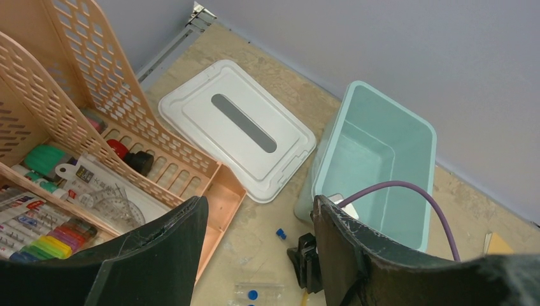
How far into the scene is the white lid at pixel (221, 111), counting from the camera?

0.559m

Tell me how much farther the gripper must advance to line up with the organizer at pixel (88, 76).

0.264m

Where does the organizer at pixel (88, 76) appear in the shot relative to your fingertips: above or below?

above

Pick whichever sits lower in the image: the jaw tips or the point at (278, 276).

the point at (278, 276)

